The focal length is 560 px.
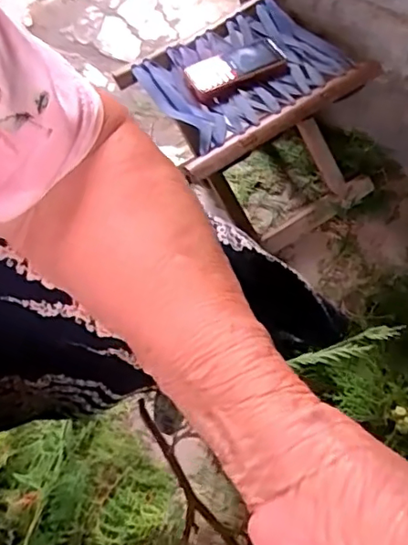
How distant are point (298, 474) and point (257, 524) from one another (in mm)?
31

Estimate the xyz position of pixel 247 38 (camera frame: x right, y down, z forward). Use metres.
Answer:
(0.057, -0.308, 0.695)

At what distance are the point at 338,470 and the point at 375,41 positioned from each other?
64.5 cm

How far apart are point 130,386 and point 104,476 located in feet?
1.202

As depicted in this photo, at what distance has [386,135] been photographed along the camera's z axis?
0.810 meters

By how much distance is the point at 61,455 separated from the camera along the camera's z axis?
0.713m

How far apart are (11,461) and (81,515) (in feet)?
0.348

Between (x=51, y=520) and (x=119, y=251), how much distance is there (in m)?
0.509

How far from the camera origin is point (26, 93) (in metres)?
0.253

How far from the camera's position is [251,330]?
0.245 metres

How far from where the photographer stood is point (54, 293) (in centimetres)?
34.0

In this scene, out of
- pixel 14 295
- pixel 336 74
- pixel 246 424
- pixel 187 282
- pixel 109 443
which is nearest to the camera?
pixel 246 424

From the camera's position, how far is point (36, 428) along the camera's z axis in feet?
2.389

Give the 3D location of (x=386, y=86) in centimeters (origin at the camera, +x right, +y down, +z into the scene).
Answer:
(25.7, -26.2, 73.8)

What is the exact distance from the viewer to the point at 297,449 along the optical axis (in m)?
0.215

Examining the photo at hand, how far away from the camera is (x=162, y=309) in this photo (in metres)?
0.252

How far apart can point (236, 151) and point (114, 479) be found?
0.404m

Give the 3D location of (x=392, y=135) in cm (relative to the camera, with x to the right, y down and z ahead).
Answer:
(28.5, -20.7, 80.3)

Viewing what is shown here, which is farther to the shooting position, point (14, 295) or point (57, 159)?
point (14, 295)

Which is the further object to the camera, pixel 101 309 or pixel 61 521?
pixel 61 521

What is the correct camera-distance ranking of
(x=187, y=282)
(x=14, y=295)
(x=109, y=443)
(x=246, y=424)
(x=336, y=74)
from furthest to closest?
1. (x=109, y=443)
2. (x=336, y=74)
3. (x=14, y=295)
4. (x=187, y=282)
5. (x=246, y=424)

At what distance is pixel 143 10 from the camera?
1.101m
